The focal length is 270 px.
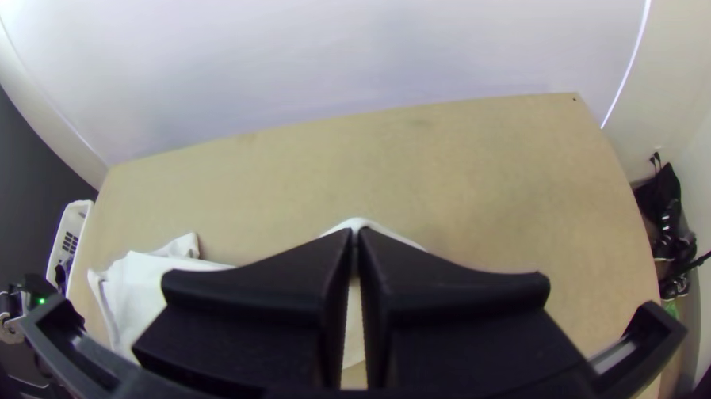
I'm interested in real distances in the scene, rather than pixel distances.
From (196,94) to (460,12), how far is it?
592 millimetres

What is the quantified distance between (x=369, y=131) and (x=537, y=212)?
268 mm

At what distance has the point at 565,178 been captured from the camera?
287 millimetres

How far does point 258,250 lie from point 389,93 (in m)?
0.393

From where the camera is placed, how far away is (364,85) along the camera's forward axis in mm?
512

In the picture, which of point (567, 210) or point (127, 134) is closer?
point (567, 210)

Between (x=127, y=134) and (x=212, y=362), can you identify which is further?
(x=127, y=134)

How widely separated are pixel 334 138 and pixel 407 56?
0.214m

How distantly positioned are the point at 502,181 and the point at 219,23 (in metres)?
0.539

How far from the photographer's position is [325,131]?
0.427 metres

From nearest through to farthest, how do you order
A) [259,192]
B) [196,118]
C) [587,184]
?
1. [587,184]
2. [259,192]
3. [196,118]

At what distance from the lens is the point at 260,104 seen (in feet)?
1.839

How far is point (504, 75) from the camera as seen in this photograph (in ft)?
1.505

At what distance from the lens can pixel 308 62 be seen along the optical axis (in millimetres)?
468

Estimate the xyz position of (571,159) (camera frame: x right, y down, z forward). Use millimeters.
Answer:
(307, -45, 295)

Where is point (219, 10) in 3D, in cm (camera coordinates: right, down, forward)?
(-25.0, -33.0, 35.6)

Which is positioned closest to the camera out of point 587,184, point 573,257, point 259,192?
point 573,257

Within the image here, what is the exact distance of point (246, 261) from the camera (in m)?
0.345

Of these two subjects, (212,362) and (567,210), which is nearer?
(212,362)

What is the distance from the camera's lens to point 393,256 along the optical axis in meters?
0.066

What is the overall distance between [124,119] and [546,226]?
1.026 m

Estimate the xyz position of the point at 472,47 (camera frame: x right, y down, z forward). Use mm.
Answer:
(221, -276, 415)

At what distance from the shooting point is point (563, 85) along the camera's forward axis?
1.489 feet
